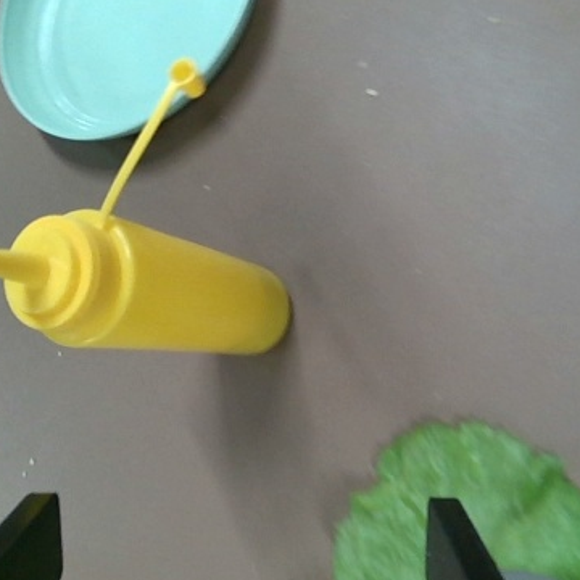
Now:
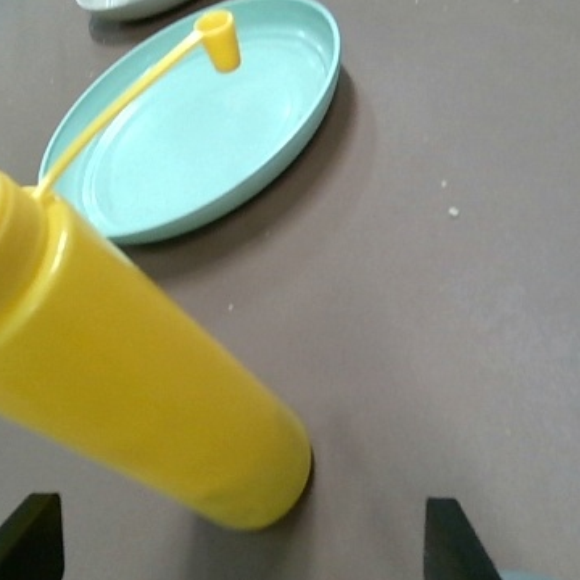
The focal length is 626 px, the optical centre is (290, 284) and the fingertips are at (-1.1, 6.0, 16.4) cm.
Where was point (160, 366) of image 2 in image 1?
[196, 296]
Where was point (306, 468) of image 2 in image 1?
[287, 309]
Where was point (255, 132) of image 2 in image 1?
[197, 9]
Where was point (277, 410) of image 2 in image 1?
[263, 279]
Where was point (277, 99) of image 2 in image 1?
out of view
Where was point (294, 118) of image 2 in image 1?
out of view
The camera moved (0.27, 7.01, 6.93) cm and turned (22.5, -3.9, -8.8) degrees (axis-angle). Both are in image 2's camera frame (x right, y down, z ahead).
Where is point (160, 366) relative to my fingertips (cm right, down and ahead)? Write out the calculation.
Same point in image 1: (196, 296)
Lens distortion: small
Without the rotation = (196, 296) rotated by (-22.5, 3.9, 8.8) degrees = (213, 542)
Shift in y = 542 − 366 = 176 px
Pixels from centre = 542 − 284 = 258 px
Depth = (focal length × move down − pixels from centre × move ahead) ÷ shift = (626 × 7.01 − 258 × 6.93) ÷ 176 = (4388.26 − 1787.94) ÷ 176 = 2600.32 ÷ 176 = 14.8 cm
Right of the camera = (x − centre x) × depth ÷ focal length = (160 − 290) × 14.8 ÷ 626 = -3.1 cm
Down from the camera = (y − centre y) × depth ÷ focal length = (366 − 284) × 14.8 ÷ 626 = 1.9 cm
From the fingertips = (right, down, depth) − fingertips = (-3.1, 1.9, 14.8) − (-1.1, 6.0, 16.4) = (-2.0, -4.1, -1.6) cm
Between the fingers? no
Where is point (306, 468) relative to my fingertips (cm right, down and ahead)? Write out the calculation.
Same point in image 1: (287, 309)
Lens distortion: small
Without the rotation = (287, 309) rotated by (-22.5, 3.9, 8.8) degrees = (307, 575)
Shift in y = 575 − 468 = 107 px
Pixels from centre = 575 − 284 = 291 px
Depth = (focal length × move down − pixels from centre × move ahead) ÷ shift = (626 × 7.01 − 291 × 6.93) ÷ 107 = (4388.26 − 2016.63) ÷ 107 = 2371.63 ÷ 107 = 22.2 cm
Right of the camera = (x − centre x) × depth ÷ focal length = (306 − 290) × 22.2 ÷ 626 = 0.6 cm
Down from the camera = (y − centre y) × depth ÷ focal length = (468 − 284) × 22.2 ÷ 626 = 6.5 cm
From the fingertips = (right, down, depth) − fingertips = (0.6, 6.5, 22.2) − (-1.1, 6.0, 16.4) = (1.7, 0.5, 5.8) cm
Between the fingers? no
